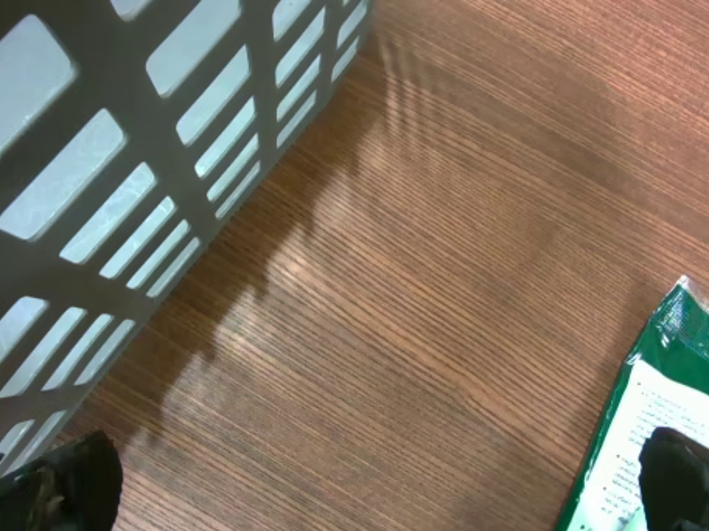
Horizontally, the grey basket located at (76, 95) is offset from the gripper to the left.
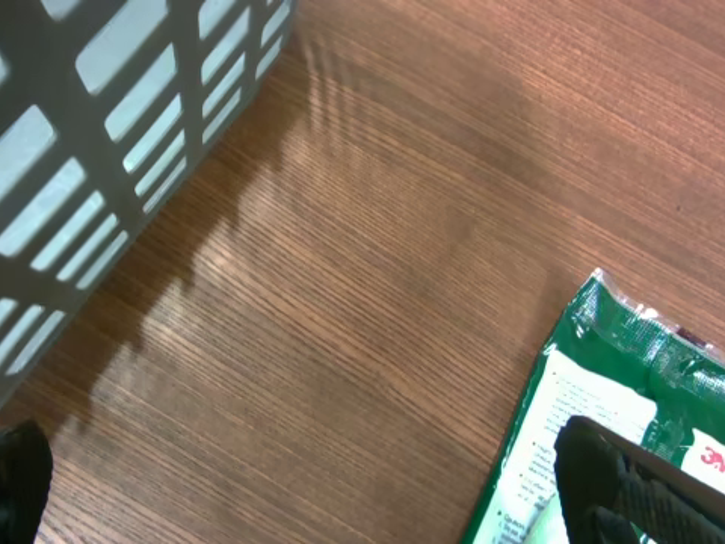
Horizontally, the grey basket located at (27, 114) is offset from the gripper to the left.
